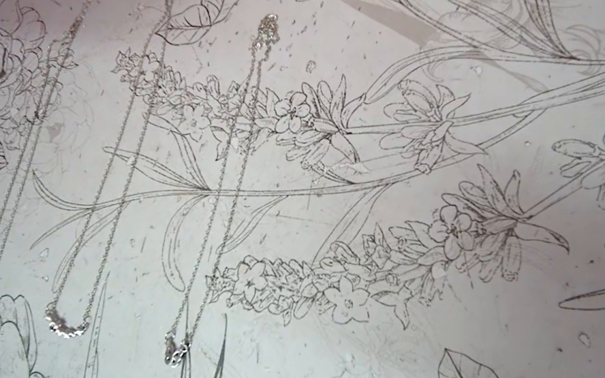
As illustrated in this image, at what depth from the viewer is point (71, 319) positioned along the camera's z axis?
27.0cm

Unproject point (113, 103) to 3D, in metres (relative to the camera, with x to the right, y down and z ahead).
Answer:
(-0.119, -0.052, 0.295)

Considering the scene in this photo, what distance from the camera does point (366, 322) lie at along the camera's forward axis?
212 mm

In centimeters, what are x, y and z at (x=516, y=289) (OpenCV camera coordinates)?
(9.1, 3.9, 19.3)

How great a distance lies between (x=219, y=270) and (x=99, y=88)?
0.146 meters

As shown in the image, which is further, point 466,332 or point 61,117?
point 61,117

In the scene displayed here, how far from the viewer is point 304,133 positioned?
244 mm

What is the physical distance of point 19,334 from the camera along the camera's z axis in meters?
0.281

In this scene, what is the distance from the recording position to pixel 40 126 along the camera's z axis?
31.3 cm

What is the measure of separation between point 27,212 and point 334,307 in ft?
0.686

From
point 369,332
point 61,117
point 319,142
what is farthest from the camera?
point 61,117

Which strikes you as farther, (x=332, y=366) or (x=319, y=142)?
(x=319, y=142)

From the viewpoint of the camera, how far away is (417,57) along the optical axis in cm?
23.0

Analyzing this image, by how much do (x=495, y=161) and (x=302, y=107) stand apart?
0.332 feet

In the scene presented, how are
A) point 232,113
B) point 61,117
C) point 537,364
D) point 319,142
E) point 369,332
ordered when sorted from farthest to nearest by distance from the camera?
point 61,117, point 232,113, point 319,142, point 369,332, point 537,364

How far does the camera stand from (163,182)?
0.268 m

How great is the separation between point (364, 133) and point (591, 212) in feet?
0.345

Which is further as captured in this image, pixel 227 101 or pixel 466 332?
pixel 227 101

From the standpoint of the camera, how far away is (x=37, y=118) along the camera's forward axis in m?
0.316

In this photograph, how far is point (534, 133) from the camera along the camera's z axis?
0.203m

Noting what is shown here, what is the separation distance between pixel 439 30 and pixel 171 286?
188 mm

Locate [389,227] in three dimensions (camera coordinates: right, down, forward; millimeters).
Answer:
(41, 16, 217)

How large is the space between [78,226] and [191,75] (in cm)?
10.8
